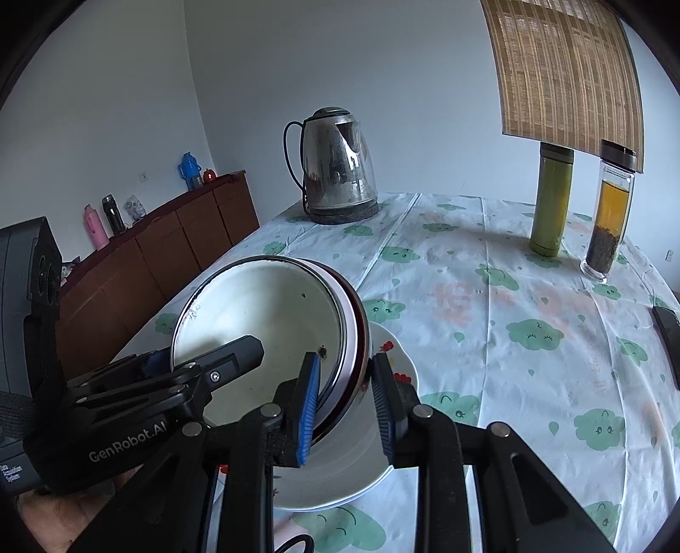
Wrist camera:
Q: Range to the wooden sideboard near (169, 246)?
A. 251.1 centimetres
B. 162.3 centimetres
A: B
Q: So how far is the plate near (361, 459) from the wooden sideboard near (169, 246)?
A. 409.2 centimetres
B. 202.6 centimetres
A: B
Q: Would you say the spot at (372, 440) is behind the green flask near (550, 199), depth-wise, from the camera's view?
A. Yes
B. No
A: B
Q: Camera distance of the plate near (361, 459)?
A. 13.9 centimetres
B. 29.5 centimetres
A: A
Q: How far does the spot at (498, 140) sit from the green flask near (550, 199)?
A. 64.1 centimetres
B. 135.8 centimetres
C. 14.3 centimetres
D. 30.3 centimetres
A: B
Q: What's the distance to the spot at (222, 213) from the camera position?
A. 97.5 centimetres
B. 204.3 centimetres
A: B
